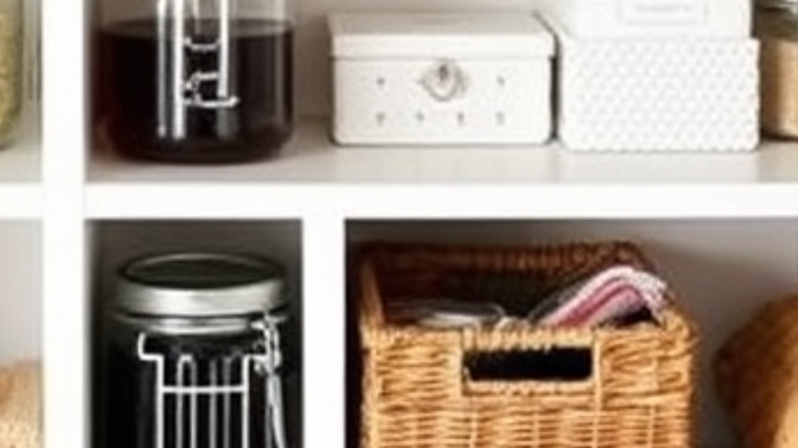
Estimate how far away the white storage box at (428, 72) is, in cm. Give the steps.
Edges: (330, 80), (554, 80)
Actual size ≈ 18.9 cm
Apparent size = 554 − 330 = 224 px
Focal length ≈ 3140 px
Distance = focal length × actual size ÷ apparent size = 3140 × 18.9 ÷ 224 = 264.9 cm
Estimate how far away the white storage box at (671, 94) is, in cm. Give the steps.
Edges: (557, 98), (759, 94)
Actual size ≈ 16.9 cm
Apparent size = √((759 − 557)² + (98 − 94)²) = 202 px
Distance = focal length × actual size ÷ apparent size = 3140 × 16.9 ÷ 202 = 262.7 cm
